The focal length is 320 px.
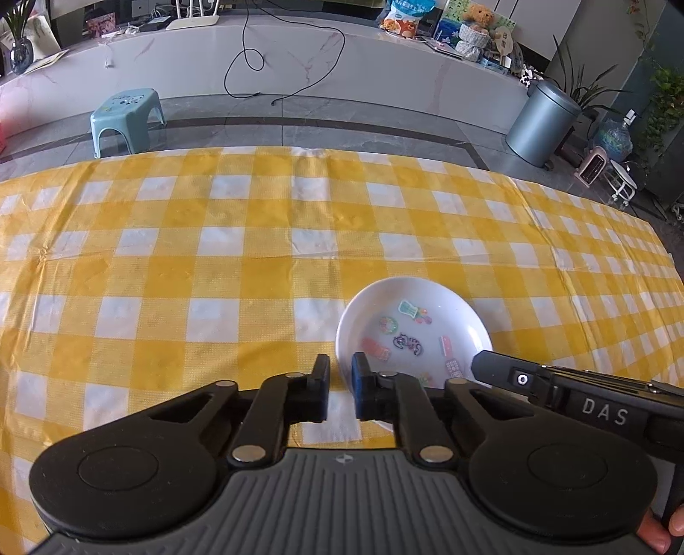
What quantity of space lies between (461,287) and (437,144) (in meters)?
1.073

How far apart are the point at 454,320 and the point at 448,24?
149.9cm

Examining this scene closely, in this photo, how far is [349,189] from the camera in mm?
245

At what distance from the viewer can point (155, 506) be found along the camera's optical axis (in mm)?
38

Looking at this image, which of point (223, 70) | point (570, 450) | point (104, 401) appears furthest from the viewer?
point (223, 70)

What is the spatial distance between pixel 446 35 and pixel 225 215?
148.2 cm

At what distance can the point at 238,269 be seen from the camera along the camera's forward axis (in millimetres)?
187

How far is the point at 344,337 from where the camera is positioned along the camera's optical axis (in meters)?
0.166

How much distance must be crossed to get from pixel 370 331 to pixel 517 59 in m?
1.700

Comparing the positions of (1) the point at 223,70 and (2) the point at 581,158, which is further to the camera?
(2) the point at 581,158

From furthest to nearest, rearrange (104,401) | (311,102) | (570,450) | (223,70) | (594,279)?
(311,102)
(223,70)
(594,279)
(104,401)
(570,450)

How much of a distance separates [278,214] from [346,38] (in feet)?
3.570

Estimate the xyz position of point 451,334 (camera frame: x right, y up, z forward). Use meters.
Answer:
(0.067, -0.031, 0.187)

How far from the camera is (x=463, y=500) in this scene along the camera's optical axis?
45mm

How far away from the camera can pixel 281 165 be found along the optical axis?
246 mm

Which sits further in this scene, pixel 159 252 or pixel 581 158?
pixel 581 158

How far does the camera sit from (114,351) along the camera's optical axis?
0.142m

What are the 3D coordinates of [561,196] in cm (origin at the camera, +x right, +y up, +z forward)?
(29.3, 11.9, 34.2)

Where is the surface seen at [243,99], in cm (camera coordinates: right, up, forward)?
(-37.5, 69.9, 101.0)

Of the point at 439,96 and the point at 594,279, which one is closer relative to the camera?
the point at 594,279

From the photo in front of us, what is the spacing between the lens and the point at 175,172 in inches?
8.68

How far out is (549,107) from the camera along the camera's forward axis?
1.005 metres

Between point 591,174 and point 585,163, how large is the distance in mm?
73
